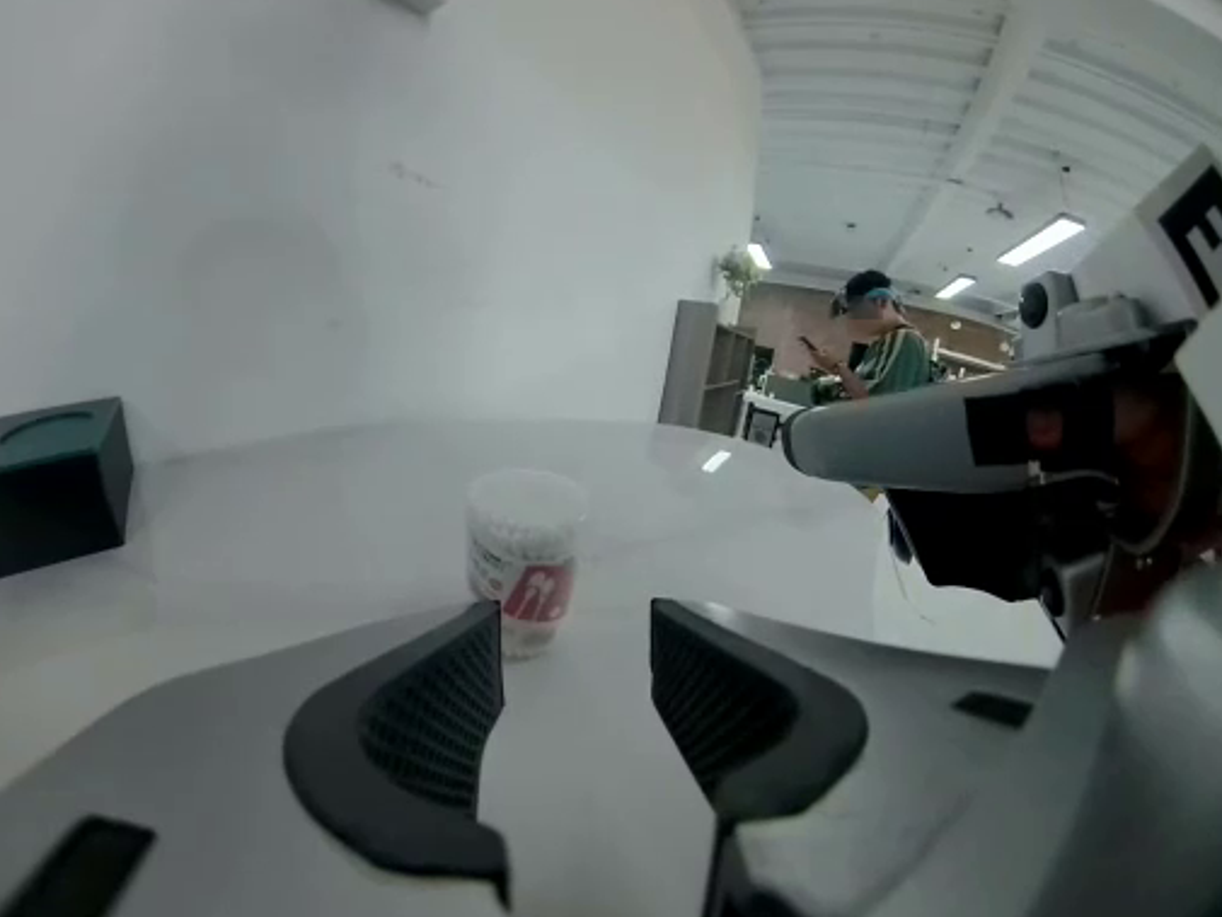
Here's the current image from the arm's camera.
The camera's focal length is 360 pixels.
Measured end to end, the container is approximately 8.6 cm.
In camera coordinates, the container has a depth of 13.7 cm.
